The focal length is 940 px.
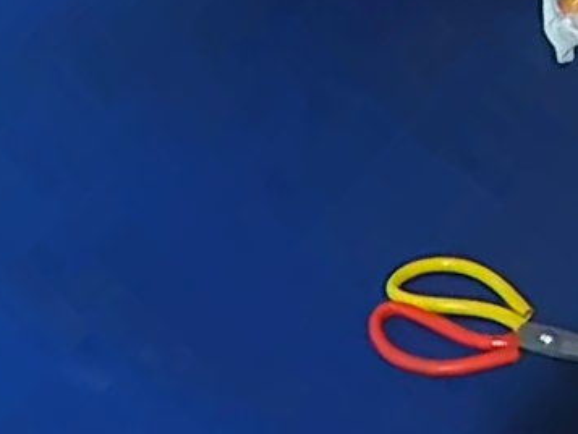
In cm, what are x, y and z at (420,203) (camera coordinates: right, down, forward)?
(17.9, -1.9, 126.7)

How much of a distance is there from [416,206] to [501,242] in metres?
0.12

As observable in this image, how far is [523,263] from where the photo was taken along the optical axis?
1.27 meters

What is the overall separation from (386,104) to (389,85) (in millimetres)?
30

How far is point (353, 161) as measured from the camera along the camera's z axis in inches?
49.64

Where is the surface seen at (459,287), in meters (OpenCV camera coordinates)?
(0.126, 0.052, 0.685)

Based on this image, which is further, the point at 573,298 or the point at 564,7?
the point at 573,298

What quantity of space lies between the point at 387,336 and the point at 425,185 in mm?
606

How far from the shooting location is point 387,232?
52.93 inches

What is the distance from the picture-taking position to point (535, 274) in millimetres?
1274

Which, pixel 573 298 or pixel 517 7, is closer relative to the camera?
pixel 517 7

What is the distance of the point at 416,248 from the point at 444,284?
658mm

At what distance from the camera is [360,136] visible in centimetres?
122.4

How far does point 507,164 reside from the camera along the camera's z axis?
113.7 cm

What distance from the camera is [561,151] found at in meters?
1.07

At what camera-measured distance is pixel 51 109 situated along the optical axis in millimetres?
953

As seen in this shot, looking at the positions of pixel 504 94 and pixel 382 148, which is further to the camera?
pixel 382 148

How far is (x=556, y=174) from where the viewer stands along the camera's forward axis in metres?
1.11

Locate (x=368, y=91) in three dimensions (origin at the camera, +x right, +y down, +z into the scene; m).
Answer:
(0.099, -0.156, 1.165)

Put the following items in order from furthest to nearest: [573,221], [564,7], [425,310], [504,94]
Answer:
[573,221], [504,94], [564,7], [425,310]

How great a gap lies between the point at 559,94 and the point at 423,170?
0.877 feet

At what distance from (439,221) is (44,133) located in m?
0.57

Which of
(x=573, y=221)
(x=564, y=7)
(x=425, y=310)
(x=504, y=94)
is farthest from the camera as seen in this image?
(x=573, y=221)
